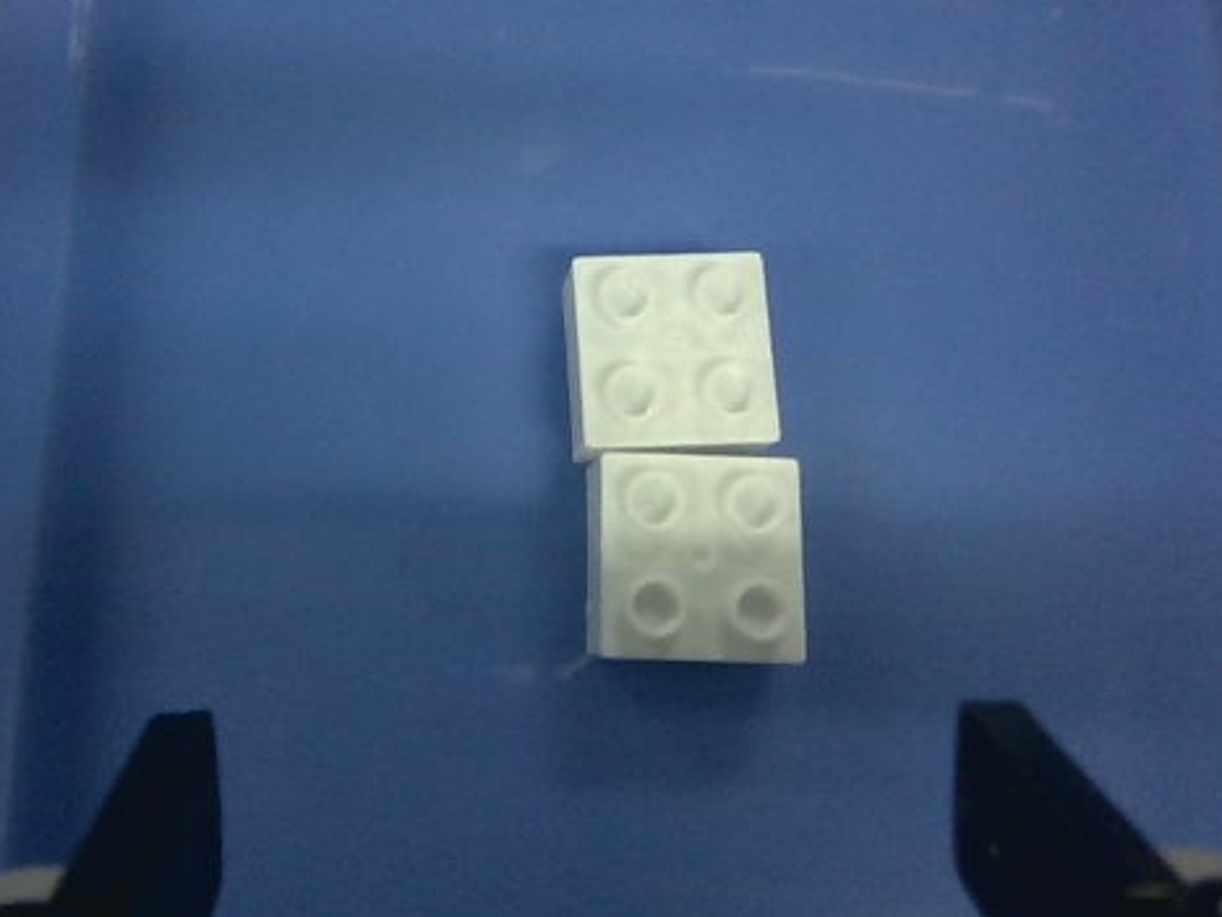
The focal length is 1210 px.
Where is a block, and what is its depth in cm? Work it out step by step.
Position in the image: (695, 536)
Endpoints: (591, 557), (800, 557)
Span in pixels = 800 − 591 = 209 px
Actual span ≈ 3.7 cm
Distance from the camera = focal length × actual span ÷ span in pixels = 1210 × 3.7 ÷ 209 = 21.4 cm
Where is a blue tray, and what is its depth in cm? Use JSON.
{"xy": [330, 1], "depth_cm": 25.3}
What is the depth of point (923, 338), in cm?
24.5
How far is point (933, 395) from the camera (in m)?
0.242
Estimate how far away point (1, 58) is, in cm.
20.8
